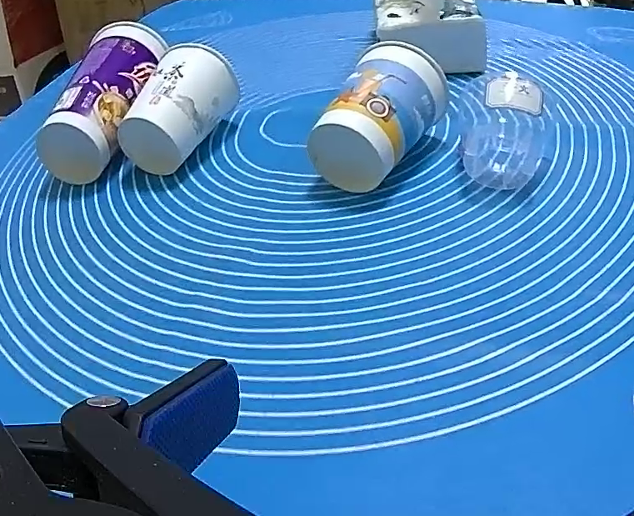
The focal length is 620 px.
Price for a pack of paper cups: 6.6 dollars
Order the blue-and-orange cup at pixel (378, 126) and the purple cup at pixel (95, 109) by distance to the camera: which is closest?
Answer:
the blue-and-orange cup
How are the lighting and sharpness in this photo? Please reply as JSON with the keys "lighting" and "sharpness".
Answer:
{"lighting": "bright", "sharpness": "slightly soft"}
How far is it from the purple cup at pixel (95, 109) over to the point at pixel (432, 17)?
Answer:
27.2 cm
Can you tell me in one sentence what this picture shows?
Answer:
Three patterned paper cups and a clear plastic cup lie on a blue mat with white rings, with part of a black and blue gripper in the foreground.
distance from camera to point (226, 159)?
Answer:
43.2 cm
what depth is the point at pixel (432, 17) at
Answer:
47.0 cm
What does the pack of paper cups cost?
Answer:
The pack of paper cups costs 6.6 dollars.
